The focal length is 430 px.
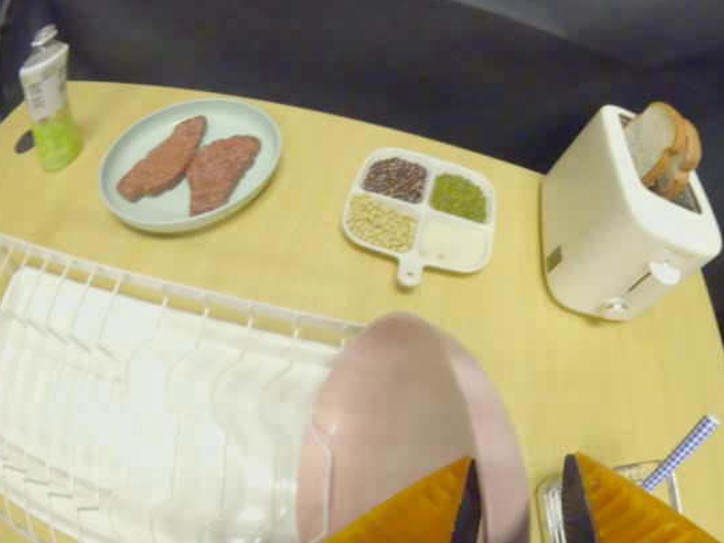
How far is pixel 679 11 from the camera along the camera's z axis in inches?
13.64

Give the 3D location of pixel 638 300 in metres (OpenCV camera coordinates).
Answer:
(0.274, 0.033, 0.367)

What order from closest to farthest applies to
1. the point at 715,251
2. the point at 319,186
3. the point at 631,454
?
1. the point at 715,251
2. the point at 631,454
3. the point at 319,186

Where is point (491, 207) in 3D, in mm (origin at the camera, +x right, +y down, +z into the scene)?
(154, -91, 502)

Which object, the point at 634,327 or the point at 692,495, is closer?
the point at 692,495

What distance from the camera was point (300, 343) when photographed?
1.192ft

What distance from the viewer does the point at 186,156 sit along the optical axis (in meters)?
0.47

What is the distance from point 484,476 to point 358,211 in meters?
0.38

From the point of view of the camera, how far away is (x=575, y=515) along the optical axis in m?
0.09

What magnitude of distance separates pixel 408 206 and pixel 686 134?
12.08 inches

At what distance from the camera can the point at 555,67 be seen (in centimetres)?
48.4

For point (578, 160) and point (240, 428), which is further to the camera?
point (578, 160)

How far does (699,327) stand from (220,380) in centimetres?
60.7

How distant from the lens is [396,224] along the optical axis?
46.1 cm

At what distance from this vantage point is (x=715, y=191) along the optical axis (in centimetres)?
58.3

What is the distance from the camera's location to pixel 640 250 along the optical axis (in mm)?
316

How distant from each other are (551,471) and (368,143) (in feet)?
1.64
